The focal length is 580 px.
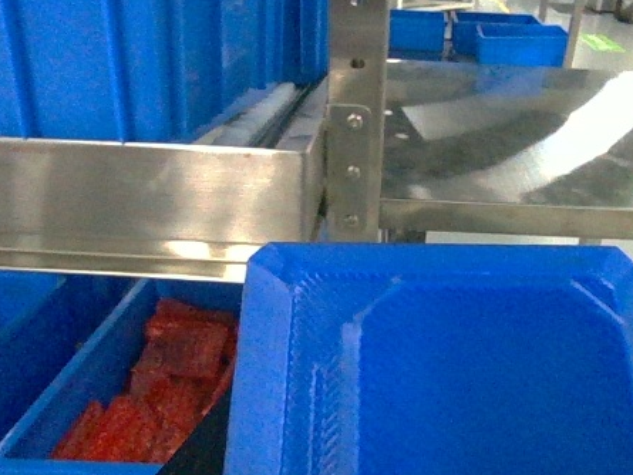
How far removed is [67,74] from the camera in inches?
15.31

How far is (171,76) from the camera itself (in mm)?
396

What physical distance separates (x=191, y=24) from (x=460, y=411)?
0.397 meters

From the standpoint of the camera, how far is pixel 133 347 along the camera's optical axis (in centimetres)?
97.8

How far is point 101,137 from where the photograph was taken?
1.333 ft

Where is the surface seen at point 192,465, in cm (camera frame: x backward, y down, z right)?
(-6.9, 2.7, -1.4)

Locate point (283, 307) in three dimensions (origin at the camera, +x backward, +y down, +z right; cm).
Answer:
(-6.5, 0.8, -0.3)

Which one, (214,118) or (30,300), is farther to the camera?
(30,300)

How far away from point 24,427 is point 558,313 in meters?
0.775

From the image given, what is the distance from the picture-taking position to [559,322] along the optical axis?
63mm

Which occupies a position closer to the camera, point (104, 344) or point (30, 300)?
point (104, 344)

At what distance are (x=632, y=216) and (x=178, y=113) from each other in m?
0.497

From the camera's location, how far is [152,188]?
402 mm

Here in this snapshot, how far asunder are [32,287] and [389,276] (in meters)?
1.139

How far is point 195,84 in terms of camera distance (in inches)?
16.72

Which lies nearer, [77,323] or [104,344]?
[104,344]

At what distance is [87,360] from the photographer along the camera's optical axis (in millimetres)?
845

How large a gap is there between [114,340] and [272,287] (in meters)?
0.922

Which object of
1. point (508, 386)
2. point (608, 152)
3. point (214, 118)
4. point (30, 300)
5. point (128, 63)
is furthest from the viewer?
point (30, 300)

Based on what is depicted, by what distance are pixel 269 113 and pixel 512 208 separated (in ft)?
0.934

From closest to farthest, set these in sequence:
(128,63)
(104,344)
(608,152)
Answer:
(128,63) → (608,152) → (104,344)

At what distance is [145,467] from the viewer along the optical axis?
666 millimetres

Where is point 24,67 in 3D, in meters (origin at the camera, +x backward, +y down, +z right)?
(-0.388, -0.110, -0.186)
